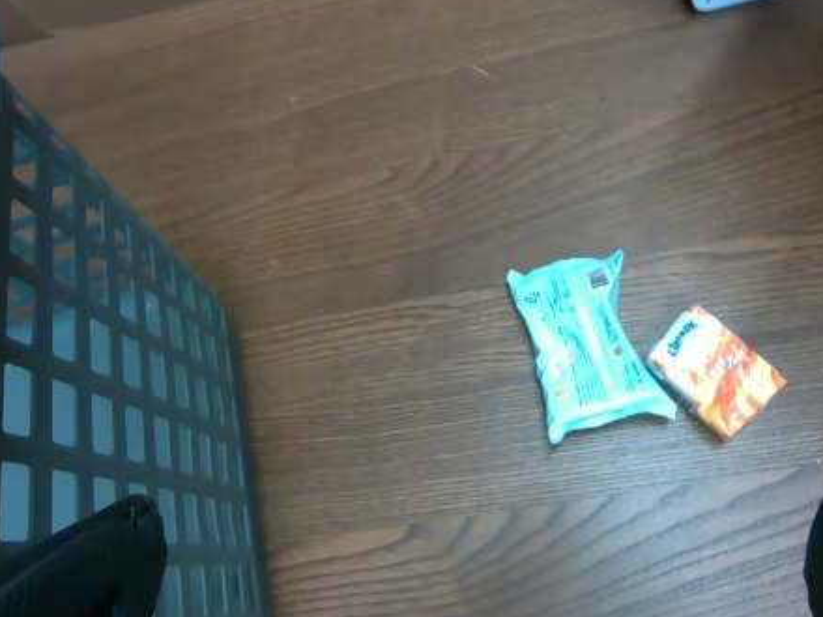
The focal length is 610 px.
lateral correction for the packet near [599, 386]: right
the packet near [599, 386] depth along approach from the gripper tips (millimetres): 261
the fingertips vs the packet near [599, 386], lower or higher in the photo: lower
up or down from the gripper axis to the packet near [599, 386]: down
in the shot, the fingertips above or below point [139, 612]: above
